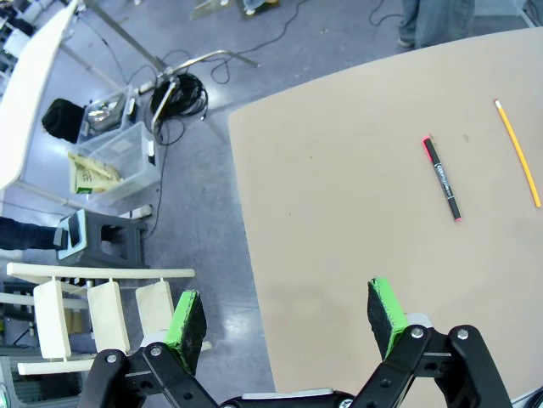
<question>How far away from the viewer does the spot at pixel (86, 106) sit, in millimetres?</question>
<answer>2105</answer>
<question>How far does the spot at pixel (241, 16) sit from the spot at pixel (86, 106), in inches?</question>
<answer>55.6</answer>
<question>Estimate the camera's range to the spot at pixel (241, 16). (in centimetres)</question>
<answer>191.2</answer>
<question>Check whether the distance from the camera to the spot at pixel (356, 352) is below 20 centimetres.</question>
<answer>Nope</answer>
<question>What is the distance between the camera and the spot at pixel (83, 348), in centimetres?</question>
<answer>165.4</answer>
